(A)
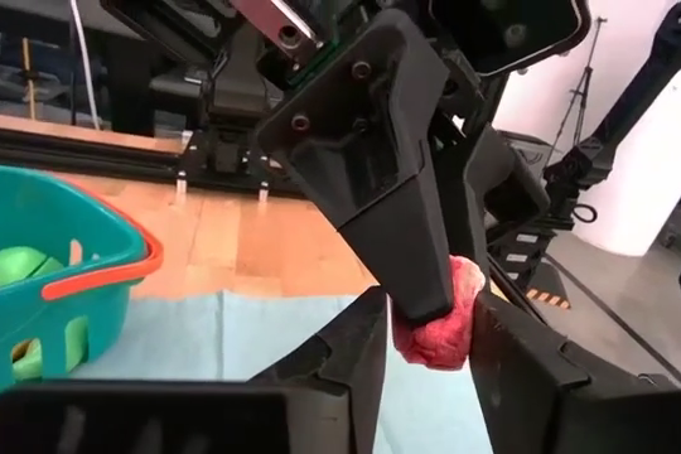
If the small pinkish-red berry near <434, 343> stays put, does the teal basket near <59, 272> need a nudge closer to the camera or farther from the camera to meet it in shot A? closer
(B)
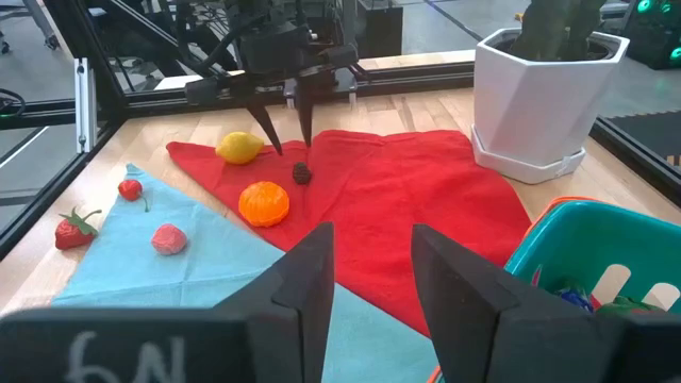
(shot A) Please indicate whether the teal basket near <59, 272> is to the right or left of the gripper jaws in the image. left
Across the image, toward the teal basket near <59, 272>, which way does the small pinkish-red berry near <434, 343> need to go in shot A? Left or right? left
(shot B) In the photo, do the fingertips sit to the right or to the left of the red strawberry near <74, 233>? right
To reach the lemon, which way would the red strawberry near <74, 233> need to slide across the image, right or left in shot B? right
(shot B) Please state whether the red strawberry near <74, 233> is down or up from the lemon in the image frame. down
